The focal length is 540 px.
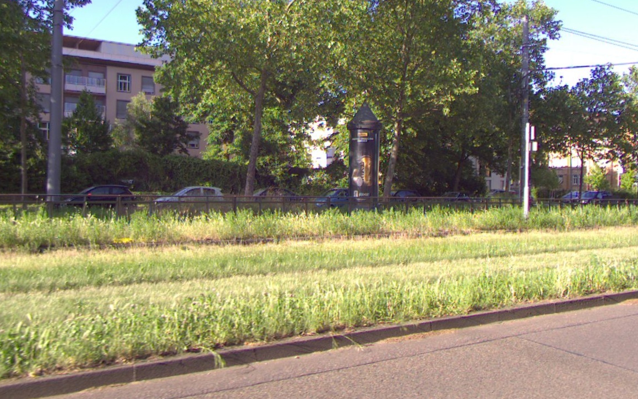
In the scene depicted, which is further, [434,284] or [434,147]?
[434,147]

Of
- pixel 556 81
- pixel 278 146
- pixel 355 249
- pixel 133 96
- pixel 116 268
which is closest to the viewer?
pixel 116 268

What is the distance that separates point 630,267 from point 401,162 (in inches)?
1454

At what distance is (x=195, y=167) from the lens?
40352 millimetres

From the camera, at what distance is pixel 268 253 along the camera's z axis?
29.2ft

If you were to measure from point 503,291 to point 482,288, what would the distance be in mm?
323

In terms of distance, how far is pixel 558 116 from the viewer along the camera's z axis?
3674 centimetres

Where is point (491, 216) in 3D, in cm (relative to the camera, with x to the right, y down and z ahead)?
(518, 49, 1711)

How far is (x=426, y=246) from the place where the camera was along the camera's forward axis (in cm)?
1102

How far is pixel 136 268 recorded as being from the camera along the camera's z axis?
7409 mm

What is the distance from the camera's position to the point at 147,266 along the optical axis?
7.55 meters

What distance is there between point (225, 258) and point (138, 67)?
7173cm

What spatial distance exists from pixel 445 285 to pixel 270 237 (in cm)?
604

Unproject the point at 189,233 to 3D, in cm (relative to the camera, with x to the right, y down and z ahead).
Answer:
(-281, 72, 1155)

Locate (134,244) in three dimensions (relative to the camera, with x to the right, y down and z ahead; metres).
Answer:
(-3.65, 0.86, 10.39)

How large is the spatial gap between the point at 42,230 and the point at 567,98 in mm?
34013

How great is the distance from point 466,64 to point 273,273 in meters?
24.5

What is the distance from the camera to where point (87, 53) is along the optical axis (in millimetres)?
67989

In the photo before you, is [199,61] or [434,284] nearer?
[434,284]

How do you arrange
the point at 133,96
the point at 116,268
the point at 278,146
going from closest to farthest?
1. the point at 116,268
2. the point at 278,146
3. the point at 133,96

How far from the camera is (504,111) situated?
3798 cm

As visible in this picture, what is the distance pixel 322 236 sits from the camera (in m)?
12.9

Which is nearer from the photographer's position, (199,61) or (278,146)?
(199,61)
